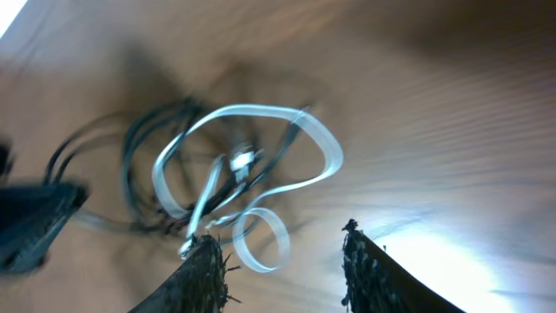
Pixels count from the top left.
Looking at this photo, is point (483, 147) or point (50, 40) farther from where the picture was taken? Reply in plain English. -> The more distant is point (50, 40).
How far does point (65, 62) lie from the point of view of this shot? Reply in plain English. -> That's 53 cm.
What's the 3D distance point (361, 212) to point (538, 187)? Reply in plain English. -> It comes to 12 cm.
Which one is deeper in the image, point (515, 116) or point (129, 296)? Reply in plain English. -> Point (129, 296) is the more distant one.
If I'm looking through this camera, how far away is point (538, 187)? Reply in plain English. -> About 19 cm from the camera.
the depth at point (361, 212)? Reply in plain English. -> About 25 cm.
